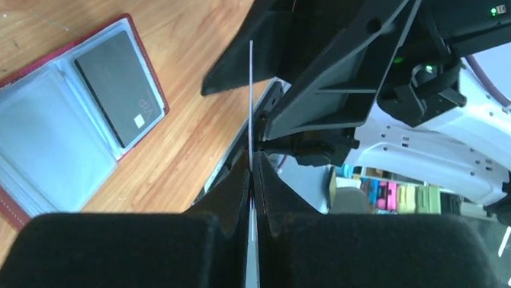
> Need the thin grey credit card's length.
0.084 metres
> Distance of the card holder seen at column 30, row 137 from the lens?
0.206 metres
